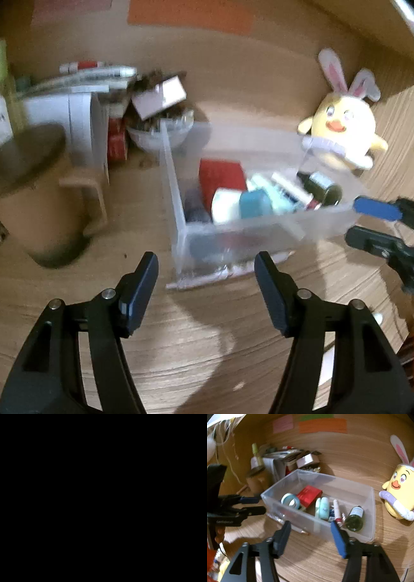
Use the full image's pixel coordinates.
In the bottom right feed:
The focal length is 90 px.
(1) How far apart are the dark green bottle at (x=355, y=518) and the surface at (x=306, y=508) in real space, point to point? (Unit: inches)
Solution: About 5.0 in.
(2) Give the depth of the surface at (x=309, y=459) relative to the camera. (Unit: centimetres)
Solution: About 30.7 cm.
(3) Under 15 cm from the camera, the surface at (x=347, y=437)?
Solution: No.
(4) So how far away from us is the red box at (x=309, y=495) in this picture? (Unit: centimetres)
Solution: About 25.9 cm.
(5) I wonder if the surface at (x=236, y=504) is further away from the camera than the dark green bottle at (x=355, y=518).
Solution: Yes.
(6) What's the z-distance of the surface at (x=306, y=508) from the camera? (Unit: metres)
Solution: About 0.231 m.
